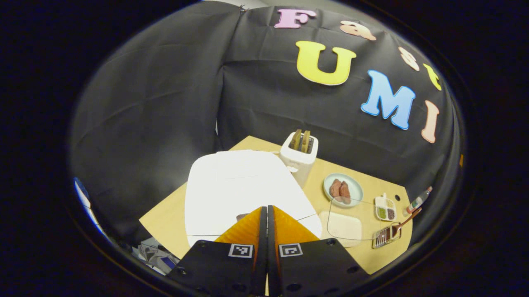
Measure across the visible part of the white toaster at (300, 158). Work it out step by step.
Physical span ≈ 13.9 cm
Opposite edges: (280, 150), (313, 164)
Span in pixels = sqrt((313 - 280)^2 + (164 - 150)^2) = 36 px
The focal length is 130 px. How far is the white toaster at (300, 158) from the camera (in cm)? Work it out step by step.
Distance from the camera = focal length * physical span / span in pixels = 130 * 13.9 / 36 = 50.2 cm
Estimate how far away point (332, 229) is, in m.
0.351
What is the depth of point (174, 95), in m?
0.579
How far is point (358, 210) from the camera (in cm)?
37.3
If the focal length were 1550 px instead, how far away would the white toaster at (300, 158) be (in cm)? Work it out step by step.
Distance from the camera = focal length * physical span / span in pixels = 1550 * 13.9 / 36 = 598.5 cm
